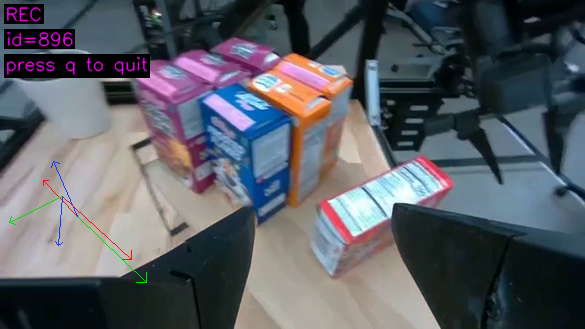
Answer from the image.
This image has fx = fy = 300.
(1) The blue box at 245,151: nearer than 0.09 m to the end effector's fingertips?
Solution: No.
